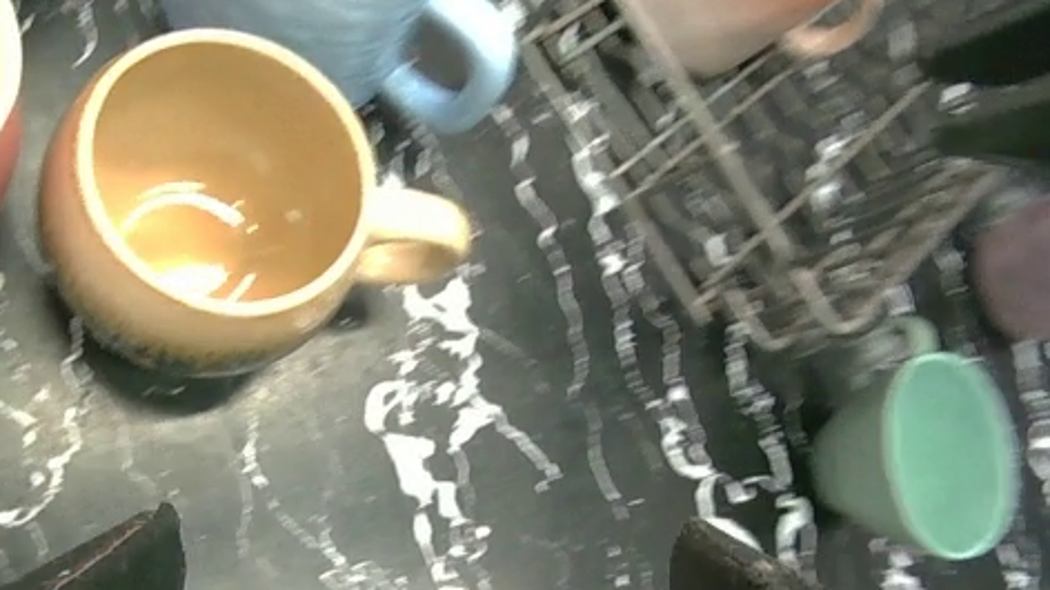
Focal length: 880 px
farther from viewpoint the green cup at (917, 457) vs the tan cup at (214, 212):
the green cup
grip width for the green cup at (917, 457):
0.095 metres
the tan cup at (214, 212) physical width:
0.092 metres
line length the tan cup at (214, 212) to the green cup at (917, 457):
0.359 metres
